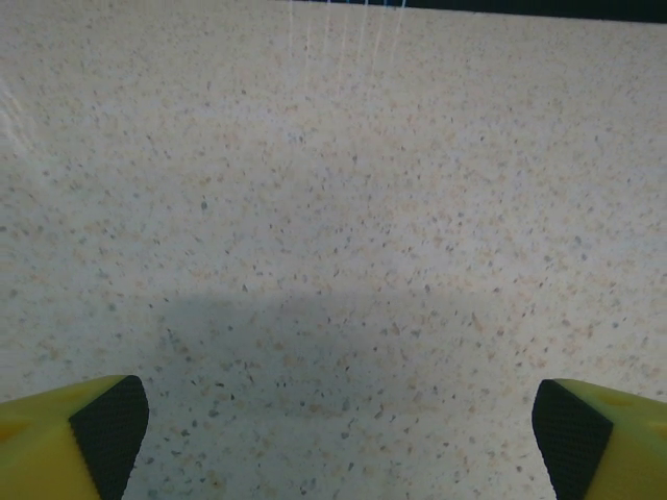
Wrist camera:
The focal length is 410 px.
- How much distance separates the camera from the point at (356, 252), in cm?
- Around 21.3cm.
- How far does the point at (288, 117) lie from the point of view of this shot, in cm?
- Close to 27.3cm.
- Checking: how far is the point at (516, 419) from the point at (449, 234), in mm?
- Straight line: 98mm.
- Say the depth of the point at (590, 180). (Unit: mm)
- It's 260mm away.
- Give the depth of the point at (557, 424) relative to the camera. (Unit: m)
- Roughly 0.083m from the viewpoint.
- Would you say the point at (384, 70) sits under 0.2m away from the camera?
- no
